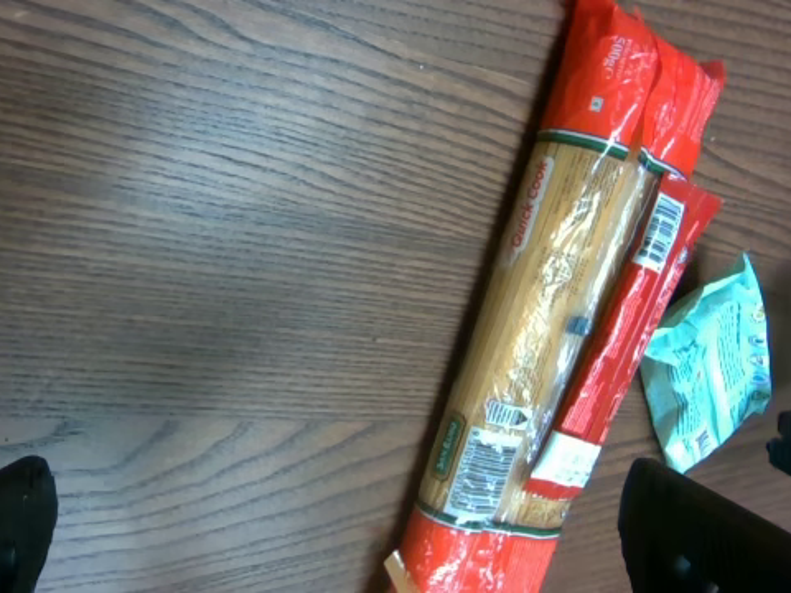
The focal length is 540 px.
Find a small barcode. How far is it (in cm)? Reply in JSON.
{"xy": [663, 228], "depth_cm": 23.5}
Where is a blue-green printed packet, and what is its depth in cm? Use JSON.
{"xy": [707, 361], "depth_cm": 29.2}
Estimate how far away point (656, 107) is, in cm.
22.9
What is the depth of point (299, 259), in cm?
22.1
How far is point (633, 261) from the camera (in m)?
0.236
